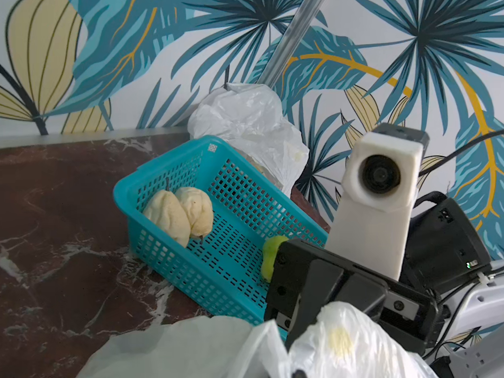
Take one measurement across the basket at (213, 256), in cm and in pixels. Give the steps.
Real size ≈ 24.4 cm
Edge pixels: (166, 279), (260, 173)
Apparent size = √((260 − 166)² + (279 − 173)²) = 142 px
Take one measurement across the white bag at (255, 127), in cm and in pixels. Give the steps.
Real size ≈ 28.7 cm
Edge pixels: (205, 97), (307, 158)
Apparent size = √((307 − 205)² + (158 − 97)²) = 119 px
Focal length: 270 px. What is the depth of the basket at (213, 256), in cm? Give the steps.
Depth = focal length × real size ÷ apparent size = 270 × 24.4 ÷ 142 = 46.4 cm
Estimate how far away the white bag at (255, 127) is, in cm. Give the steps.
Depth = focal length × real size ÷ apparent size = 270 × 28.7 ÷ 119 = 65.1 cm
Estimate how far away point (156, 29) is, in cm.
45.7
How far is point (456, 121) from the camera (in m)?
0.64
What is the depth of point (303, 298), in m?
0.14
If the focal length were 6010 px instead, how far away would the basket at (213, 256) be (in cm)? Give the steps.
Depth = focal length × real size ÷ apparent size = 6010 × 24.4 ÷ 142 = 1032.7 cm
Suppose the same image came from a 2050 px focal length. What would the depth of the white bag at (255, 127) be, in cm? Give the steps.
Depth = focal length × real size ÷ apparent size = 2050 × 28.7 ÷ 119 = 494.4 cm
